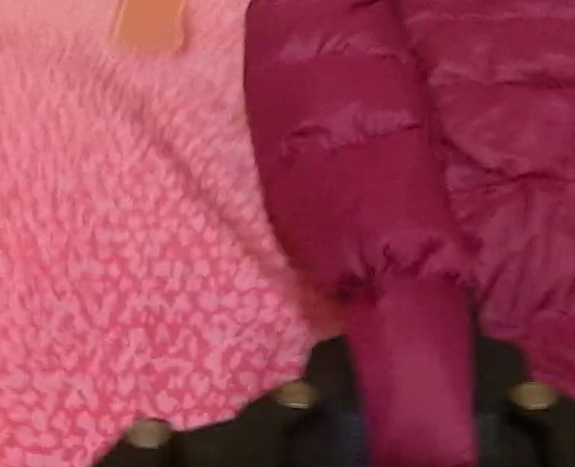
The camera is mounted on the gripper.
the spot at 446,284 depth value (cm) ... 10.2
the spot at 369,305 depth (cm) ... 10.1
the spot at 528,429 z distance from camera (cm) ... 7.1
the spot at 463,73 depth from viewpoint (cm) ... 17.0
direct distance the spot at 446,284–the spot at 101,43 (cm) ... 18.5
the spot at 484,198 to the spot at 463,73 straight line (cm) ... 5.8
